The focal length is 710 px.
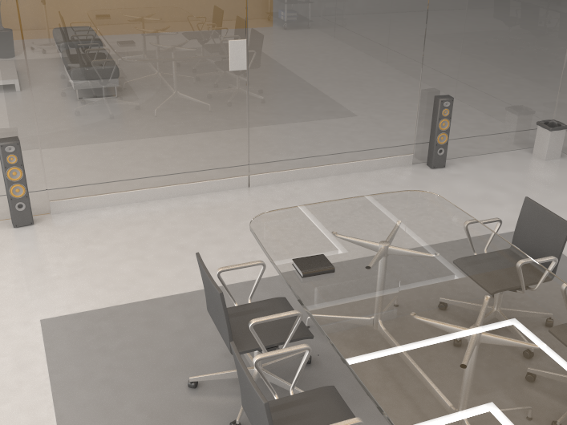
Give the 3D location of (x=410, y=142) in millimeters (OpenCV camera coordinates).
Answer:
(1241, -686, 6951)

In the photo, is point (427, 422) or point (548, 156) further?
point (548, 156)

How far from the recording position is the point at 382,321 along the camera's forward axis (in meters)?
3.30

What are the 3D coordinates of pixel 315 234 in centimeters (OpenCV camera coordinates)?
(19, 13, 410)

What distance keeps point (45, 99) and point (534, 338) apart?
406cm

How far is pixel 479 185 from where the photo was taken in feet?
21.7

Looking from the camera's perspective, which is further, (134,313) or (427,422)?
(134,313)

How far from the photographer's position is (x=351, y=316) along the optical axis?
3.34 m

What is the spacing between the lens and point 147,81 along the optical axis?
5.79 metres

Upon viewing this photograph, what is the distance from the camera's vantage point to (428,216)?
4.33 metres

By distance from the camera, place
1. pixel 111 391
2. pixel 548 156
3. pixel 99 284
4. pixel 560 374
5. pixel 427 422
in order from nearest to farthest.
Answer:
pixel 427 422 < pixel 560 374 < pixel 111 391 < pixel 99 284 < pixel 548 156

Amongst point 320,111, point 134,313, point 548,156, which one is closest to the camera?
point 134,313

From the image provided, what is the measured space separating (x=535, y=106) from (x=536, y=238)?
3437mm

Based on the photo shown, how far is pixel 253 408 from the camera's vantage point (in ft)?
9.62

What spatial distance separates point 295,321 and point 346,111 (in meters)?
3.39

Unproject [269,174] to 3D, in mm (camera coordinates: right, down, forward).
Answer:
(-122, -346, 6525)

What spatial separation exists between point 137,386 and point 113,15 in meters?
2.93

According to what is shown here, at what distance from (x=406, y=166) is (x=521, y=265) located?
333 cm

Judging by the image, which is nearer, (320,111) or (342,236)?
(342,236)

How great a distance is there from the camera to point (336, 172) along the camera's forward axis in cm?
678

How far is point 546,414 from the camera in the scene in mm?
2721

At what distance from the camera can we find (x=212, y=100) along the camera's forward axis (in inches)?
238

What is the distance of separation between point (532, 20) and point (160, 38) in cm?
362
